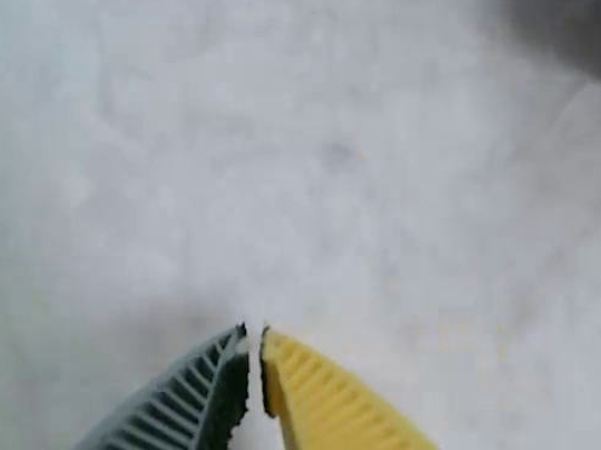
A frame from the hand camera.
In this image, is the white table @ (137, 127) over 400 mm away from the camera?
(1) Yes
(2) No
2

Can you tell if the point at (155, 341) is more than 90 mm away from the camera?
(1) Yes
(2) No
1

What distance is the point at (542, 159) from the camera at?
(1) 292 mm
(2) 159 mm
2

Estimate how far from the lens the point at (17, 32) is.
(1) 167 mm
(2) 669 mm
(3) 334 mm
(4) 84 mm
1

